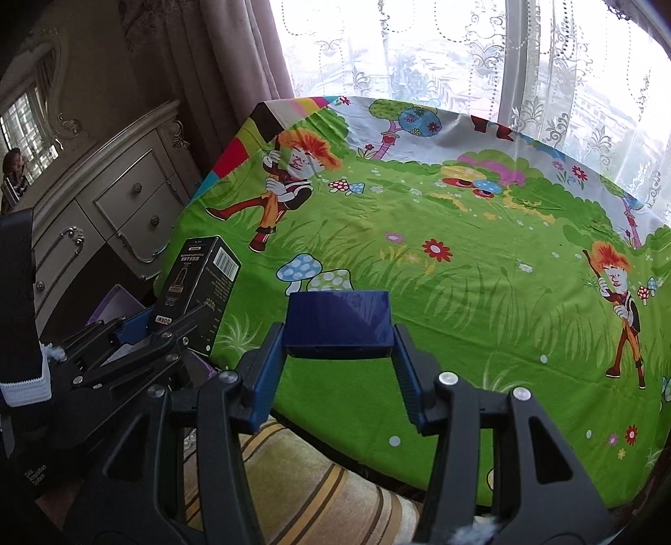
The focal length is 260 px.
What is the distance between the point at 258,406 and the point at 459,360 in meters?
0.212

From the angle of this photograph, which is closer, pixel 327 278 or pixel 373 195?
pixel 327 278

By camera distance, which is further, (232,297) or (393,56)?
(393,56)

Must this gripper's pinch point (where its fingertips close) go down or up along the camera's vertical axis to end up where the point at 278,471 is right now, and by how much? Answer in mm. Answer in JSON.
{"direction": "down", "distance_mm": 115}

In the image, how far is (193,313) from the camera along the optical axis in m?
0.143

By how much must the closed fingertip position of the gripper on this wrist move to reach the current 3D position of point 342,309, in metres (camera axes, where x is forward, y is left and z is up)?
(-0.020, 0.000, 0.015)

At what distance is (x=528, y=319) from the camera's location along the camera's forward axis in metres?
0.228

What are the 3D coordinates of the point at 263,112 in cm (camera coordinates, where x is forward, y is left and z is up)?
(39.2, 13.6, 26.2)

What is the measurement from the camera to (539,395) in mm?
173

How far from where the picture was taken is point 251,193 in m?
0.386

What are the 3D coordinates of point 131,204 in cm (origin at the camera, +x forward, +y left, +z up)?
(47.7, 52.3, 13.7)

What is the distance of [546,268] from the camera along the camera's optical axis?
26.7cm

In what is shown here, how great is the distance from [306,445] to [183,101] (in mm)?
757

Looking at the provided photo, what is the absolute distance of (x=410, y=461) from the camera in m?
0.163

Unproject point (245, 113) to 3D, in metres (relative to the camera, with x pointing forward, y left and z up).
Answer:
(0.509, 0.224, 0.346)

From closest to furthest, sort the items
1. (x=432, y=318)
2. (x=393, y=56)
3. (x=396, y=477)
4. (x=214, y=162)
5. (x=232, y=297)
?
(x=396, y=477), (x=432, y=318), (x=232, y=297), (x=393, y=56), (x=214, y=162)

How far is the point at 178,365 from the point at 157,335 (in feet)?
0.124

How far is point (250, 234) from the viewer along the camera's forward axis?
35.3cm

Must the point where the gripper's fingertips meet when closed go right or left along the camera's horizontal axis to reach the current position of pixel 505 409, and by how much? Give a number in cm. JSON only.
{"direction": "right", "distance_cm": 5.0}

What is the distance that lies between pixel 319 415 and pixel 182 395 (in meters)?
0.169

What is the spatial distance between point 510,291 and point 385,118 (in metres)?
0.462

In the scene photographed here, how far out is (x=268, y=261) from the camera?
321mm

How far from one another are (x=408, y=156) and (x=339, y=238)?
26.2 centimetres

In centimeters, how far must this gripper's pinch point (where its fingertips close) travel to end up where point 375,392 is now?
12.0

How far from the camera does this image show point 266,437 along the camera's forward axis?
0.163m

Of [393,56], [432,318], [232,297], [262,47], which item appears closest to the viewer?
[432,318]

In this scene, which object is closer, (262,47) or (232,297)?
(232,297)
